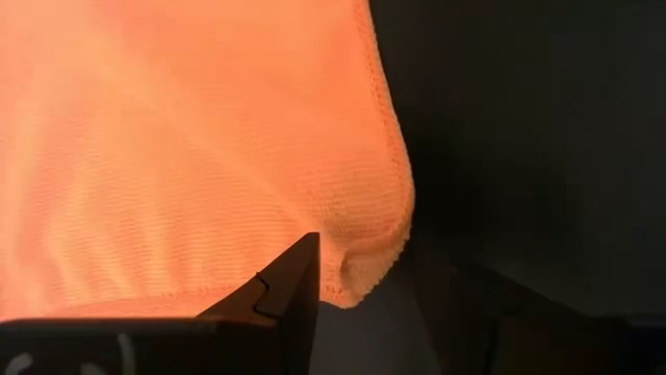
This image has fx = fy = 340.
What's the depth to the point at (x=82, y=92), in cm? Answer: 14 centimetres
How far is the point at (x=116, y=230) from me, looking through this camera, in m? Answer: 0.14 metres
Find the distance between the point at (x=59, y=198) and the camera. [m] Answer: 0.14 metres
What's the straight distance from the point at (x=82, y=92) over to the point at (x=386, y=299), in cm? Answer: 15 centimetres
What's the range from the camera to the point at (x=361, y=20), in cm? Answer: 11 centimetres
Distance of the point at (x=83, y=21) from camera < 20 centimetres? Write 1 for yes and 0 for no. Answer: 1
